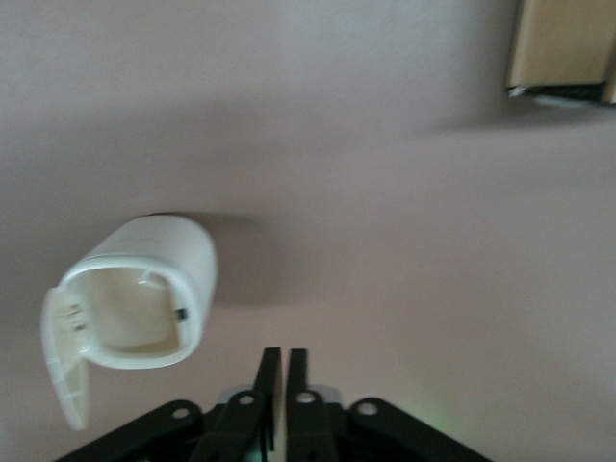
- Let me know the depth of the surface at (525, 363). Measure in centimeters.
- ~59.9 centimeters
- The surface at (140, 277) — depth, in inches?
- ~17.4 inches
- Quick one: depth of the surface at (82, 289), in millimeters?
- ~349 millimeters
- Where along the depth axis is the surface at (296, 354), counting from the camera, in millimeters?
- ~164 millimeters
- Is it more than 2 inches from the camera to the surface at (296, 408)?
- yes
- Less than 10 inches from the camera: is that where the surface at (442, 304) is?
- no
